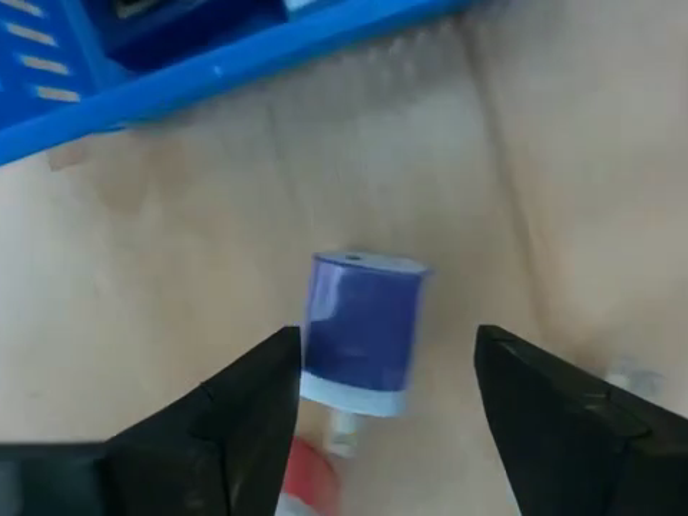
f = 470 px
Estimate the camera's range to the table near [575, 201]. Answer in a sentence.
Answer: I'd say 5.2 inches.
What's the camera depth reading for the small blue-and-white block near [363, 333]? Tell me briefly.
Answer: Close to 4.3 inches.
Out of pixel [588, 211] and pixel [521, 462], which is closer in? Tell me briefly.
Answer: Pixel [521, 462], I think.
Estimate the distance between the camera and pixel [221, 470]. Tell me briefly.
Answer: Close to 2.2 inches.
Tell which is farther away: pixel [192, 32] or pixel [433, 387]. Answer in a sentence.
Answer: My answer is pixel [433, 387].
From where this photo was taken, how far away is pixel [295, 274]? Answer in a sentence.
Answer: I'd estimate 5.2 inches.
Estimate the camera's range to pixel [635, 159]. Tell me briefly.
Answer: Depth: 5.1 inches.
